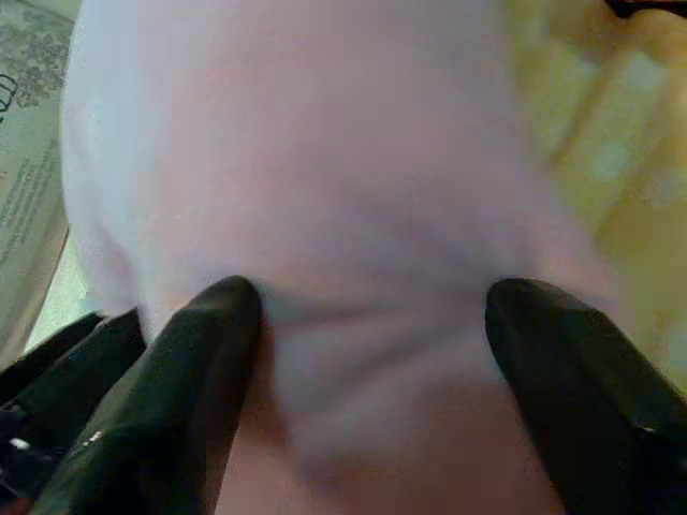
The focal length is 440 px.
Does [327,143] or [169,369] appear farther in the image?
[327,143]

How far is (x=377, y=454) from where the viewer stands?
0.091 m

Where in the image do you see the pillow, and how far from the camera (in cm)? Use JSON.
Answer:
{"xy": [322, 161], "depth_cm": 9.7}

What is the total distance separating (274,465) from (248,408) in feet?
0.044

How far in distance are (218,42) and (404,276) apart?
0.071m

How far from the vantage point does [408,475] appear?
89 mm

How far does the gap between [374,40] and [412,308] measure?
2.43 inches

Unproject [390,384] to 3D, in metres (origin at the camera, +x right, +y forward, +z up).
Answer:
(0.010, 0.094, -0.028)

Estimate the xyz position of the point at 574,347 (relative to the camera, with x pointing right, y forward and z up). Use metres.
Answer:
(0.037, 0.069, -0.014)

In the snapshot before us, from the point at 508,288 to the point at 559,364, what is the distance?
24 millimetres

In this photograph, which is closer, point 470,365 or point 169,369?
point 169,369

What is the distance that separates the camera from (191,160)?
0.343 feet

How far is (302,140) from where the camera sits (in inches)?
3.83

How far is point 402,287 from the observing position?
0.318 feet

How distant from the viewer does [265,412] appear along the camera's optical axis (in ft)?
0.307

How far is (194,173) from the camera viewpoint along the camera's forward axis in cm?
10.4

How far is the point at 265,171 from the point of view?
0.098 metres
